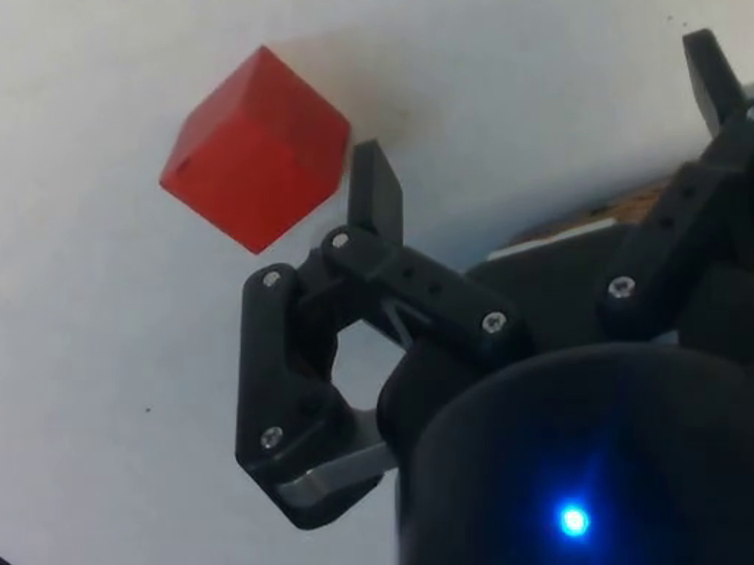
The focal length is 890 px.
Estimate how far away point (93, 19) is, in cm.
34.8
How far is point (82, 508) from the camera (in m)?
0.555
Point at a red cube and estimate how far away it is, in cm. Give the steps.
Position in the image: (255, 160)
Endpoints: (205, 217), (316, 93)
Span in the image = √((316 − 205)² + (217 − 93)²) = 166 px
True span ≈ 6.6 cm
Distance = focal length × true span ÷ span in the image = 890 × 6.6 ÷ 166 = 35.4 cm
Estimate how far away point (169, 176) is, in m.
0.334
